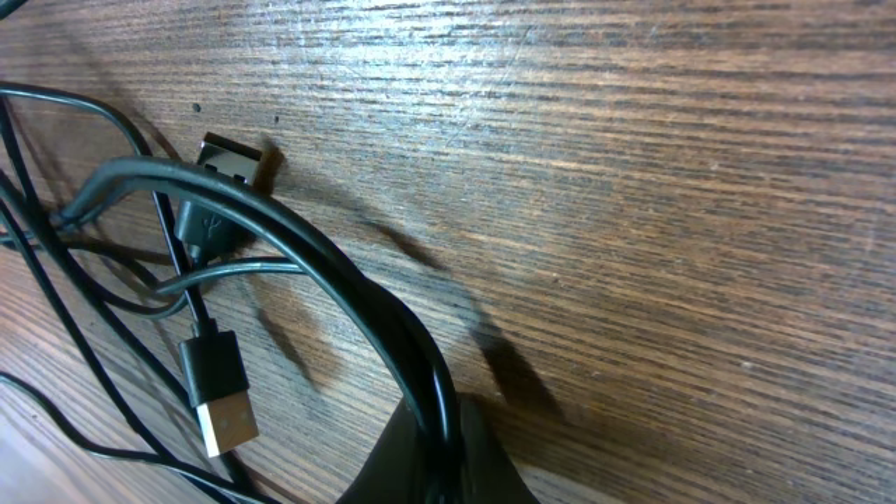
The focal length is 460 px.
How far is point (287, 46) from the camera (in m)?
0.091
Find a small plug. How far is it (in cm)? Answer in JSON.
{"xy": [210, 352], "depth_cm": 11.5}
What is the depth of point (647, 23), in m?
0.060
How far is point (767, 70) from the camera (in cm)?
5.6
